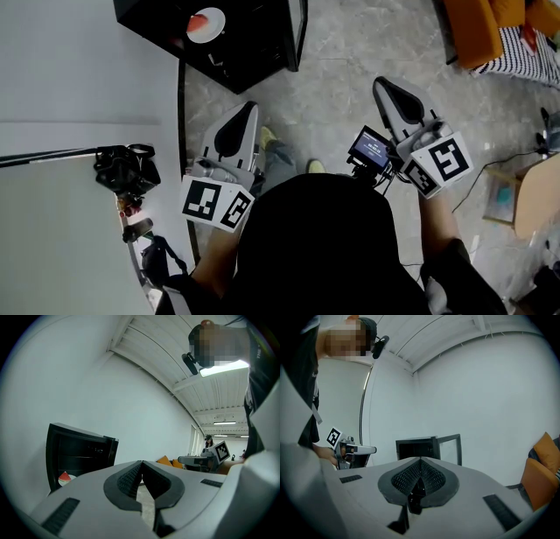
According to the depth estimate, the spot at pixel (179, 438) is 2.05 metres from the camera.
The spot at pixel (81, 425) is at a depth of 0.75 metres.
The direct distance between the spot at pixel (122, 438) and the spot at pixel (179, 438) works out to 1.90 metres.
